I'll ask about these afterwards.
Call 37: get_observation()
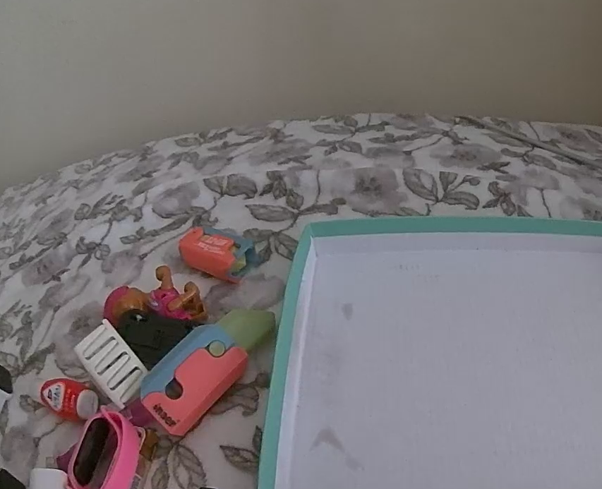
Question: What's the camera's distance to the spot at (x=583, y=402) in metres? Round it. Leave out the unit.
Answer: 0.20

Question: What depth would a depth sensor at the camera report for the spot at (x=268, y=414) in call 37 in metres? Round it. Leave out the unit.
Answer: 0.21

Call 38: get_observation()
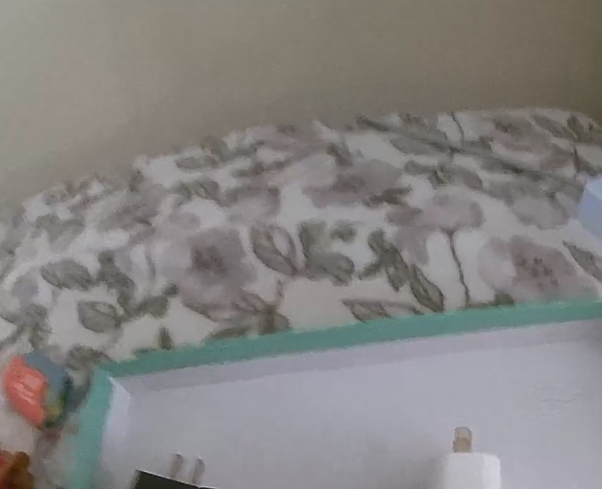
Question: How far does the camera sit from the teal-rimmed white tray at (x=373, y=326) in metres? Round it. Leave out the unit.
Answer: 0.20

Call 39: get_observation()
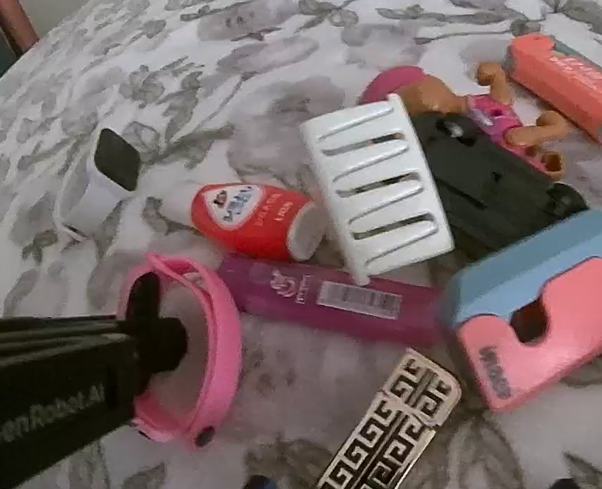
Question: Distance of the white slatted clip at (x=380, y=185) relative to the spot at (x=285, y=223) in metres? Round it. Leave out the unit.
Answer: 0.04

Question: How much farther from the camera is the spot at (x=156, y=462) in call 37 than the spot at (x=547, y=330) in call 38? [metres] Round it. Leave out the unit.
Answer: 0.04

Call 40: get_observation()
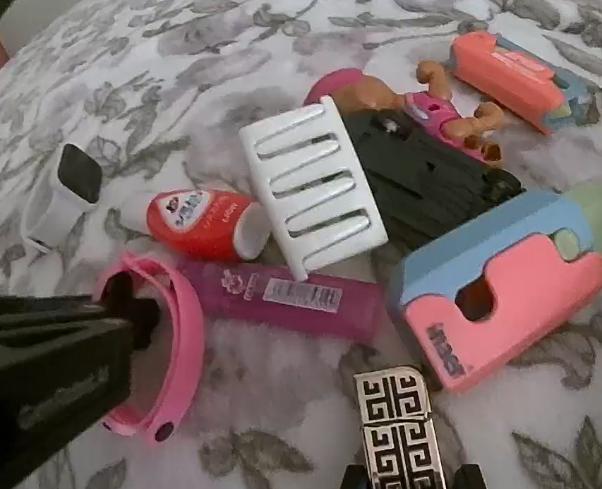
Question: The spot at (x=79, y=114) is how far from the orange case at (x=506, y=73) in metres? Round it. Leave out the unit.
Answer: 0.29

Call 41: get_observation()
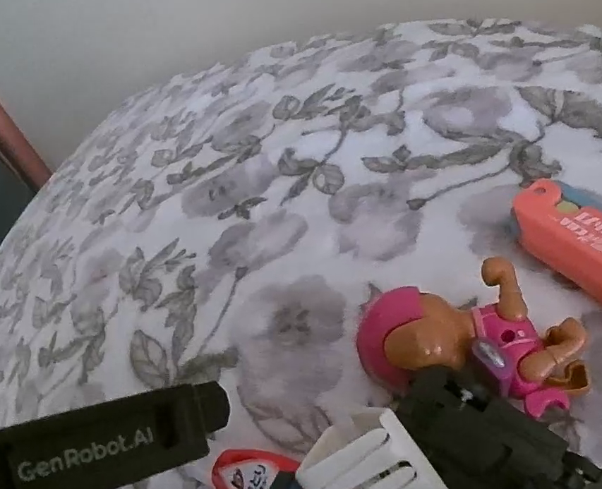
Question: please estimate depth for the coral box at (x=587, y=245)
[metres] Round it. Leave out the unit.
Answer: 0.14

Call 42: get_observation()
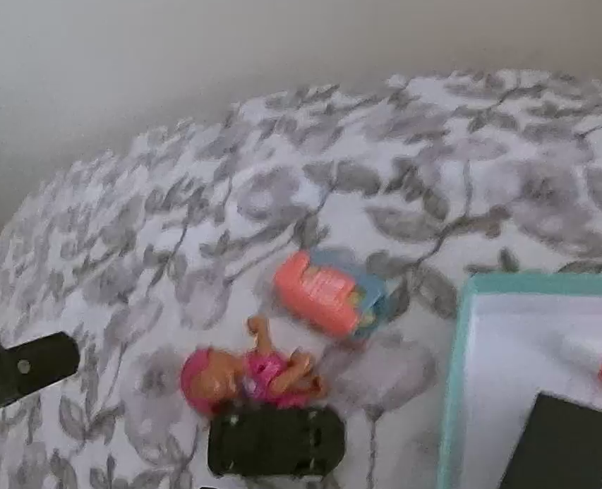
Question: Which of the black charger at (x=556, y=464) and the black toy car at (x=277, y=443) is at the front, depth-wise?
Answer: black charger

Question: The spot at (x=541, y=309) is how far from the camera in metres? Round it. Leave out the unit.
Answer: 0.20

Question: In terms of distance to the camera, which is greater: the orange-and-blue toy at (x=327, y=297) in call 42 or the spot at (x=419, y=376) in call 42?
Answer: orange-and-blue toy at (x=327, y=297) in call 42

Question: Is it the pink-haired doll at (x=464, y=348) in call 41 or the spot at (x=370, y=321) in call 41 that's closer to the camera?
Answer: pink-haired doll at (x=464, y=348) in call 41

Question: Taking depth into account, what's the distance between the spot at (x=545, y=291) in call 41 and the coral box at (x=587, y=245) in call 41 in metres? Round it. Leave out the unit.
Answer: 0.03

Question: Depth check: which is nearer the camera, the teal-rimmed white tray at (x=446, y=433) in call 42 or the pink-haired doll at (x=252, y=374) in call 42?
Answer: teal-rimmed white tray

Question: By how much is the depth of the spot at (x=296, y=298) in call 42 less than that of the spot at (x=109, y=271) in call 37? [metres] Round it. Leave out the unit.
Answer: 0.15

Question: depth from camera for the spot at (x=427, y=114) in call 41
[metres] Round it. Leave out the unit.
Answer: 0.26

